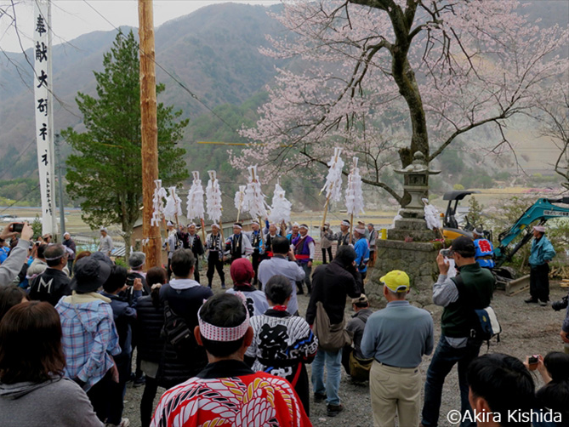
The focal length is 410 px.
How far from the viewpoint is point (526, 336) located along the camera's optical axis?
286 inches

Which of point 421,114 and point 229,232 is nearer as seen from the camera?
point 421,114

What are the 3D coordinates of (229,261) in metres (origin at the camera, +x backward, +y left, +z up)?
(-12.48, 1.67, -1.45)

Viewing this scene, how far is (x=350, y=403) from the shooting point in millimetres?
4567

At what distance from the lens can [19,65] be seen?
3441 mm

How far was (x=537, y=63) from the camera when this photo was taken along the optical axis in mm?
14392

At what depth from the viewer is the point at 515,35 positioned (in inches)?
554

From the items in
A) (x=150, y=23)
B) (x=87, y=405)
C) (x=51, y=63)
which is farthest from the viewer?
(x=51, y=63)

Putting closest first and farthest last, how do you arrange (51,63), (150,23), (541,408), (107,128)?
(541,408), (150,23), (51,63), (107,128)

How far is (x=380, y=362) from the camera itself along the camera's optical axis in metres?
3.28

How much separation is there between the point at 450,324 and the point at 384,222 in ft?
114

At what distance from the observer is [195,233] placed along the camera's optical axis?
1036cm

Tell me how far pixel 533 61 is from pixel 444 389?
1329cm

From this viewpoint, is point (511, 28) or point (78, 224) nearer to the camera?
point (511, 28)

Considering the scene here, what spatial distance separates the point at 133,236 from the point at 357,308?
2270cm

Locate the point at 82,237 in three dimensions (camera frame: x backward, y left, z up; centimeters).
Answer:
(-3501, 1707, -205)

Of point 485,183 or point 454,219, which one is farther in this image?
point 485,183

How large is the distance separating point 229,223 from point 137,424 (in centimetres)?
2706

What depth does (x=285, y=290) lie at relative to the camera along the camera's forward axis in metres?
3.13

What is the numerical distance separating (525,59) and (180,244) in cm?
1383

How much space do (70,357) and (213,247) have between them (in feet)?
23.8

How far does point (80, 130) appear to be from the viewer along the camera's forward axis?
69714 millimetres

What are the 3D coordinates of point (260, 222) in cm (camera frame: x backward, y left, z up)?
(-804, 46, -17)
